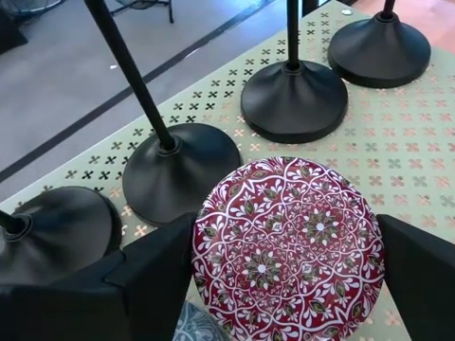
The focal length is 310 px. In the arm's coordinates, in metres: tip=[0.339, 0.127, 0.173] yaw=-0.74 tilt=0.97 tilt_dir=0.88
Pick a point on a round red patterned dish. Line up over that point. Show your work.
Round red patterned dish: at (287, 250)
Spot straight below the gripper: (285, 226)
Gap right in the picture ≈ 0.000 m
Gap up in the picture ≈ -0.013 m
Picture right, in the arm's axes = (cos(yaw), sin(yaw)) = (cos(-0.74), sin(-0.74)) = (0.738, -0.674)
Picture up, in the arm's axes = (-sin(yaw), cos(yaw)) = (0.674, 0.738)
Move = gap right × picture right + gap up × picture up = 0.000 × (0.738, -0.674) + (-0.013) × (0.674, 0.738) = (-0.009, -0.010) m
Goal = tip + move = (0.339, 0.127) + (-0.009, -0.010) = (0.330, 0.117) m
Length of the move = √((-0.009)² + (-0.010)²) = 0.013 m
Lined up already (within 0.02 m)? 0.013 < 0.02, so yes
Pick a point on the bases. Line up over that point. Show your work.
Bases: at (294, 95)
Spot straight below the gripper: (285, 226)
Gap right in the picture ≈ 0.010 m
Gap up in the picture ≈ 0.094 m
Picture right, in the arm's axes = (cos(yaw), sin(yaw)) = (cos(-0.74), sin(-0.74)) = (0.738, -0.674)
Picture up, in the arm's axes = (-sin(yaw), cos(yaw)) = (0.674, 0.738)
Move = gap right × picture right + gap up × picture up = 0.010 × (0.738, -0.674) + 0.094 × (0.674, 0.738) = (0.071, 0.063) m
Goal = tip + move = (0.339, 0.127) + (0.071, 0.063) = (0.410, 0.190) m
Length of the move = √(0.071² + 0.063²) = 0.095 m
Lined up already (within 0.02 m)? 0.095 ≥ 0.02, so no
